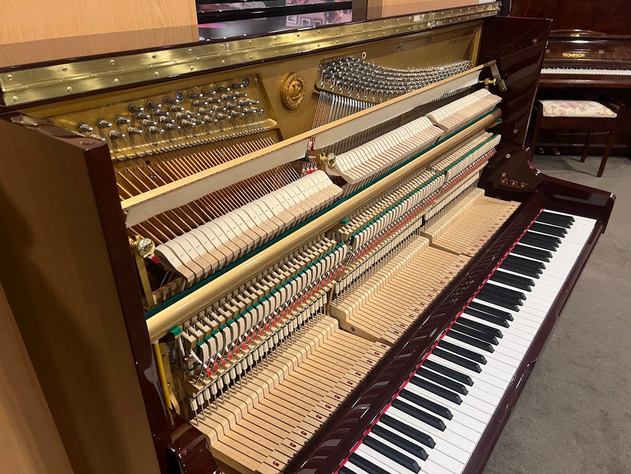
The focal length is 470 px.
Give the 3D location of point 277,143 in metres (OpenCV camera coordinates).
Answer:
(-0.10, -0.25, 1.26)

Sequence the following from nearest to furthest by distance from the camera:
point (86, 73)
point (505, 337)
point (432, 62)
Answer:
point (86, 73) < point (505, 337) < point (432, 62)

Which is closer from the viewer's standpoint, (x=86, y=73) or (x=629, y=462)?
(x=86, y=73)

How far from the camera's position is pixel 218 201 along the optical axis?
4.31ft

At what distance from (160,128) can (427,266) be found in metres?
1.35

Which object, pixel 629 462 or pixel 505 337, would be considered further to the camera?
pixel 629 462

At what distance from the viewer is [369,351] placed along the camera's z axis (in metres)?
1.58

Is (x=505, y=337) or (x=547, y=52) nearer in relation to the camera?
(x=505, y=337)

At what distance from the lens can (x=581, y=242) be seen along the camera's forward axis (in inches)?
93.1

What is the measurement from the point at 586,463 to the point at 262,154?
7.34ft

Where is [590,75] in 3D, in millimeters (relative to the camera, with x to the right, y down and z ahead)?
(2993, -1754, 5059)

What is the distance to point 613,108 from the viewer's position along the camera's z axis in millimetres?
5066

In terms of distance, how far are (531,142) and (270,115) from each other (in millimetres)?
4822

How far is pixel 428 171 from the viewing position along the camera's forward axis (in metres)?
2.15

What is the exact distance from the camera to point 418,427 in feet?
4.57

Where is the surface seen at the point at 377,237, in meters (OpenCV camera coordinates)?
(0.24, 0.00, 1.83)

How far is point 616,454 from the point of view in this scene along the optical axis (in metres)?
2.31

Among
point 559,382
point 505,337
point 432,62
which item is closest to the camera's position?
point 505,337

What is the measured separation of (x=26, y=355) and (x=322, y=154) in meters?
1.02

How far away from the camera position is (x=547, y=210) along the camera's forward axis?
2668 mm

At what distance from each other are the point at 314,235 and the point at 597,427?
2079mm

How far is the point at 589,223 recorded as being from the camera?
8.27ft

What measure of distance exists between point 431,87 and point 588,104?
13.7ft
